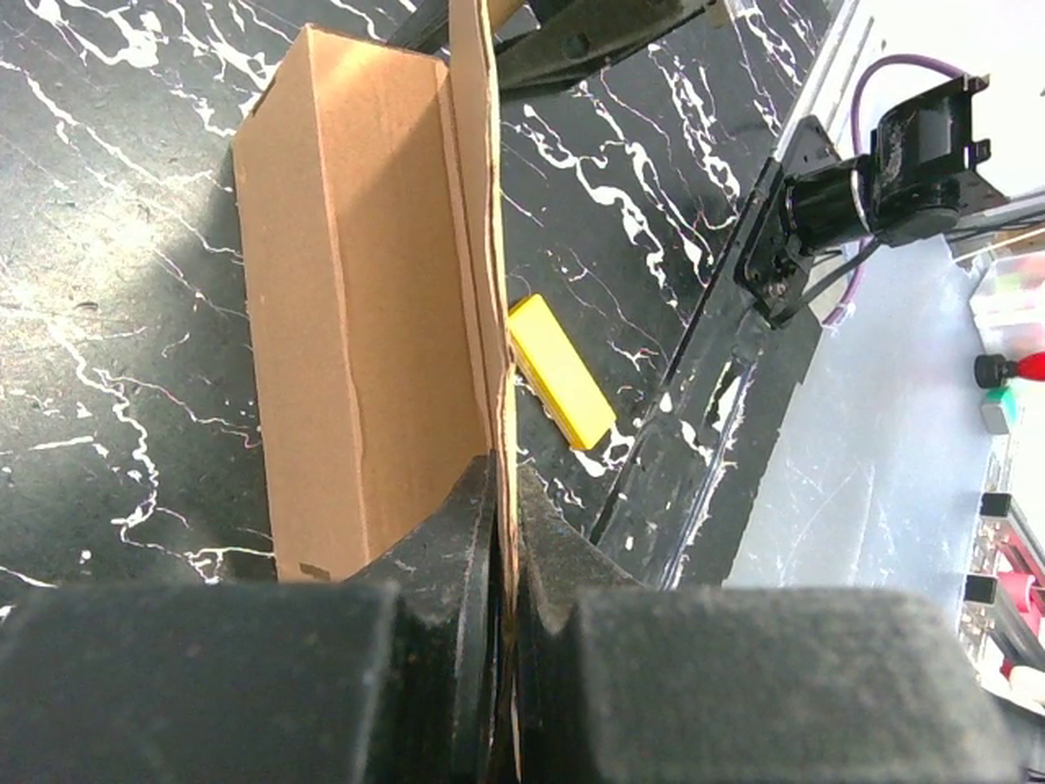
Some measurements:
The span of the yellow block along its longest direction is 8.8 centimeters.
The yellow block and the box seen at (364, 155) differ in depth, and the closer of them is the box.
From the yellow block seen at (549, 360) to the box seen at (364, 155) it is 17.9 centimeters.
